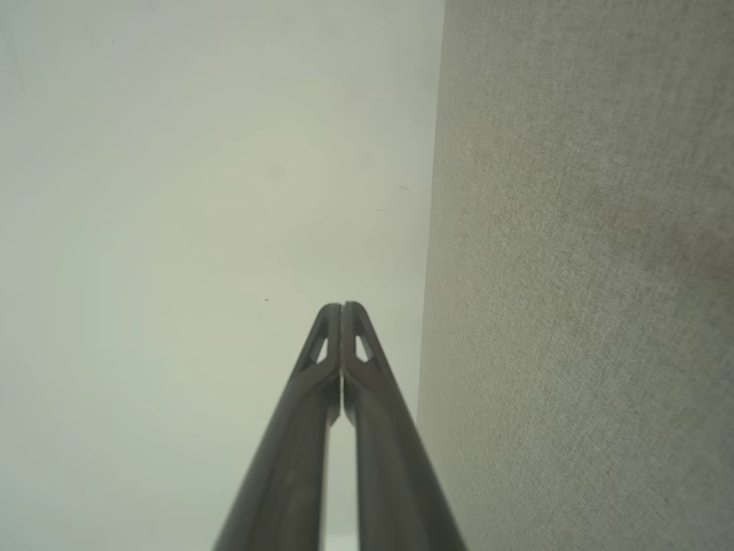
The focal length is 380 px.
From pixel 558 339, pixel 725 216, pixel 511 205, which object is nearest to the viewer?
pixel 725 216

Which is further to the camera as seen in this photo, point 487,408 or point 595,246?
point 487,408

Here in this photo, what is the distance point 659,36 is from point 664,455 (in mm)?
142

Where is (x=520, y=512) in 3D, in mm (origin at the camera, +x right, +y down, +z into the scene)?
(91, 140, 214)

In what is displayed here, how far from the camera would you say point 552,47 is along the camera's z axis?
0.609 ft

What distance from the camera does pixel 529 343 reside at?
208 mm

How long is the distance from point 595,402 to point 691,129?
107 millimetres

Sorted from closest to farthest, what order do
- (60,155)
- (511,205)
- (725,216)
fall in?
(725,216) < (511,205) < (60,155)

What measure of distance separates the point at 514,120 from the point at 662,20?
0.097 metres

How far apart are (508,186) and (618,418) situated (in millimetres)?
138

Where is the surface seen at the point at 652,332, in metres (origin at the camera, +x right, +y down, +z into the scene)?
(0.101, 0.020, 0.133)

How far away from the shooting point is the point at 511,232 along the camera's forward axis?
22.6 cm

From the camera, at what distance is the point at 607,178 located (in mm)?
152

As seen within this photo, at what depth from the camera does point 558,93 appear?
0.182 m

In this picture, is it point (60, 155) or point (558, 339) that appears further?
point (60, 155)

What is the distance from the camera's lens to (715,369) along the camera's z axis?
0.111 m

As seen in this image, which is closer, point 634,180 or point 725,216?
point 725,216

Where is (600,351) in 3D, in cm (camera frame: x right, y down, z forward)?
(9.7, 3.2, 15.7)

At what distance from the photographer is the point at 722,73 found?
10.8cm

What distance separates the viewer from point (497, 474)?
0.241 m

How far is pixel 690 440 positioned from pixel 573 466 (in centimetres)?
6.3

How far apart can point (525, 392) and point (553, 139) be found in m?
0.133

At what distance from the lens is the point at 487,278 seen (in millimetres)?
262
